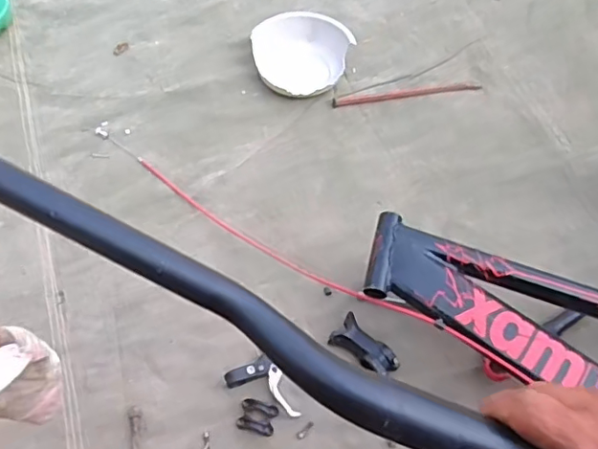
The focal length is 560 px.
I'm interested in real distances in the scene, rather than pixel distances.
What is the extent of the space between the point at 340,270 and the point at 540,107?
0.532m

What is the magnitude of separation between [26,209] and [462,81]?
94.8 centimetres

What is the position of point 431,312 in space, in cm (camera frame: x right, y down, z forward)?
(16.7, 11.2, 71.5)

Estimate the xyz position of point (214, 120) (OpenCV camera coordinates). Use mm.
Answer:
(-151, -185, 989)

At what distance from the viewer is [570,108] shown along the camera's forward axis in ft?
3.561

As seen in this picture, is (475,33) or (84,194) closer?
(84,194)

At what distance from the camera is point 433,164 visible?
0.980 m

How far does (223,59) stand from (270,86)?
0.127 metres

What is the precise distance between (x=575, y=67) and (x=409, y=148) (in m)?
0.421

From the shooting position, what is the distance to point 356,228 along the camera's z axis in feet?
2.977

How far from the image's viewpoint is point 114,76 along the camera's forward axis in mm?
1026

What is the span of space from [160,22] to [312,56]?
325 millimetres

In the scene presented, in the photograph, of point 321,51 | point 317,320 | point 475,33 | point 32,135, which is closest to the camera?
point 317,320

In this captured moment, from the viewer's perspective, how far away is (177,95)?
100.6 centimetres

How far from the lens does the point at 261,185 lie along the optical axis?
0.942 metres

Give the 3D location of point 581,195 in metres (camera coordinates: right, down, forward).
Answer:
(0.472, -0.048, 0.967)

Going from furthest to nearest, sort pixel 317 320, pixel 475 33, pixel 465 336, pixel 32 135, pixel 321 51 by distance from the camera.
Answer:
pixel 475 33 > pixel 321 51 > pixel 32 135 > pixel 317 320 > pixel 465 336

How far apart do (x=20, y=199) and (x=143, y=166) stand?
0.666 meters

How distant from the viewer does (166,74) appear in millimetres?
1033

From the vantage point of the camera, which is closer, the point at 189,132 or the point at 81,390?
the point at 81,390

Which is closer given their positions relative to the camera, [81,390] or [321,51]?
[81,390]

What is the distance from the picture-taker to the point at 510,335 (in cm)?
71.5

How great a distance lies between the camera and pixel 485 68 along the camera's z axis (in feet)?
3.704
